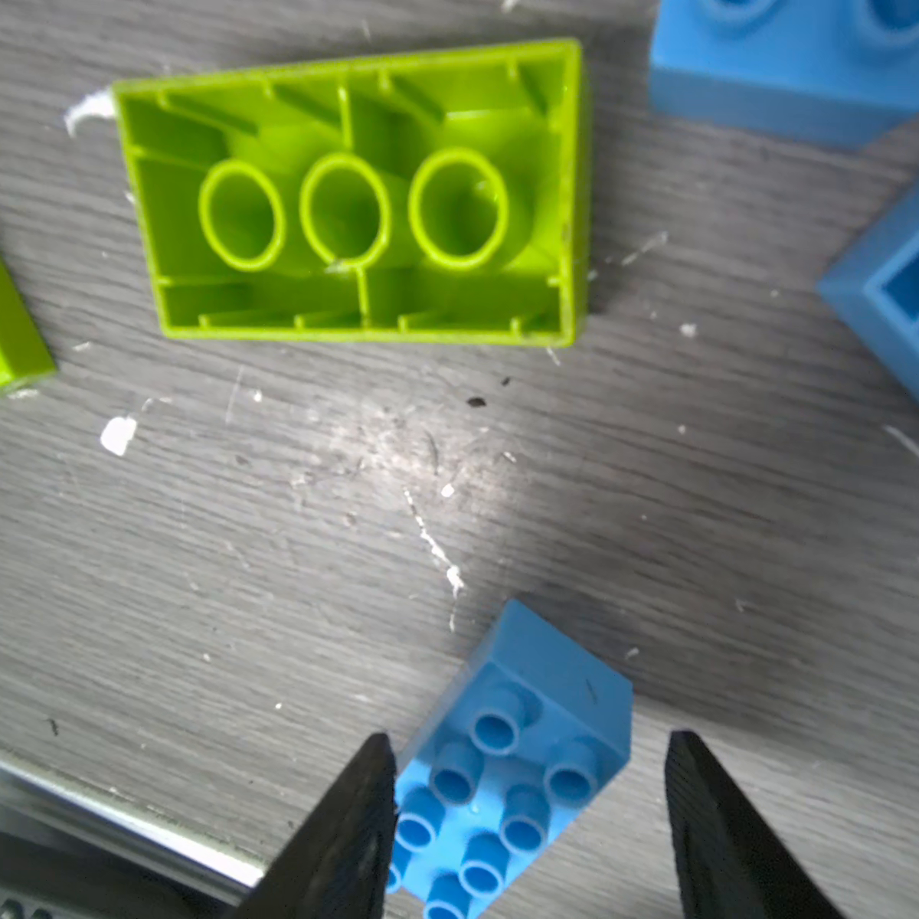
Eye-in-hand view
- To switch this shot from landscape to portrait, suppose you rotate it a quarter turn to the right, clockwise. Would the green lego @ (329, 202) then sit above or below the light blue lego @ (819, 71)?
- above
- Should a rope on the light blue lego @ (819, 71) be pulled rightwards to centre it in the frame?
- no
